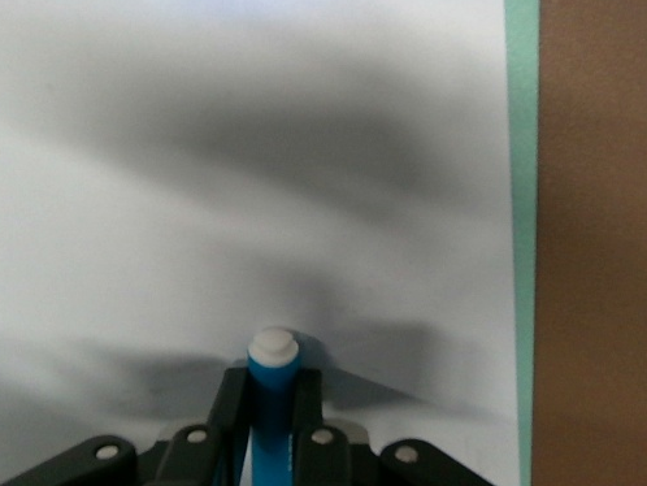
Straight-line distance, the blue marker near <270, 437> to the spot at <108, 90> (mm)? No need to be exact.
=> 114
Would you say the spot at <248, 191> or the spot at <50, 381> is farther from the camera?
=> spot at <50, 381>
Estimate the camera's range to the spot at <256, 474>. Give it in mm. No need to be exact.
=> 165
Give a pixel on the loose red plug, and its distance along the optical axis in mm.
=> no loose red plug in view
